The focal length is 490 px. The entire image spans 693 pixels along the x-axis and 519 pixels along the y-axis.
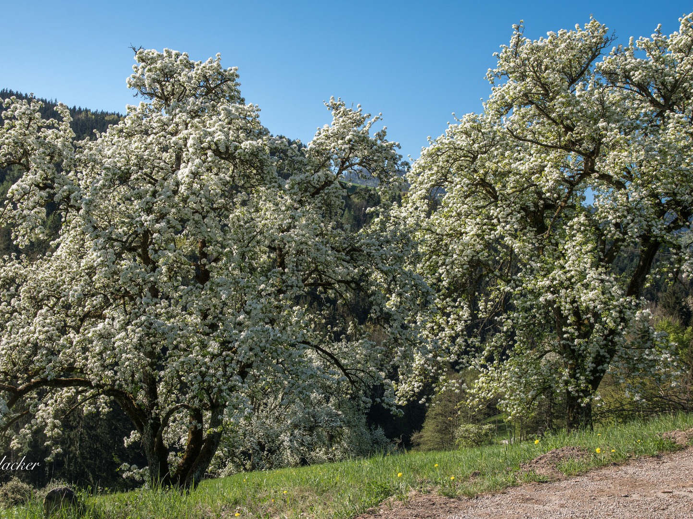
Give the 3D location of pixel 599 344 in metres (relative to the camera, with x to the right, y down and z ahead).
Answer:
(7.03, 2.37, 13.64)

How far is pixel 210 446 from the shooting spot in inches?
508

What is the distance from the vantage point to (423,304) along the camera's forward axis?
1487cm

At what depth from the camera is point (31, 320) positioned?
11790 millimetres

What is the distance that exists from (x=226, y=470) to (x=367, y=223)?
22763 mm

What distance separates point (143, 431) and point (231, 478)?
296 centimetres

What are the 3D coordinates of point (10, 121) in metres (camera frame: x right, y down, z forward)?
(-7.69, -3.15, 11.24)

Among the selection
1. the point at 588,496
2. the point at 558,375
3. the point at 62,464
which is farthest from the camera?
the point at 62,464

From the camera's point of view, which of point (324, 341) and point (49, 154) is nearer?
point (49, 154)

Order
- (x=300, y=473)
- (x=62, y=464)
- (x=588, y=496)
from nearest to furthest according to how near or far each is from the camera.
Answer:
(x=588, y=496) → (x=300, y=473) → (x=62, y=464)

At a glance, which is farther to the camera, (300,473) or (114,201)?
(114,201)

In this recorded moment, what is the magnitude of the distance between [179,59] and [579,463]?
12931mm

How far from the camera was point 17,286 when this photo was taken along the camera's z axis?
16162mm

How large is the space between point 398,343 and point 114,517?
8.79m

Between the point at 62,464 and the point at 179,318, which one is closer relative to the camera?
the point at 179,318

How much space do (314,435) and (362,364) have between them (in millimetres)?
21595

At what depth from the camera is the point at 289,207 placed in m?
12.0

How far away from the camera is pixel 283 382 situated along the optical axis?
11.6 m

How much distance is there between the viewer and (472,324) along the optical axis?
18.4 m

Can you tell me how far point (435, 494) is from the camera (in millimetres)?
6430

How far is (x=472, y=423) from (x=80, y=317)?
5101 cm

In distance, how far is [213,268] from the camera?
470 inches

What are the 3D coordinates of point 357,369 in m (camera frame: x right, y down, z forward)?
(0.32, 3.22, 14.34)
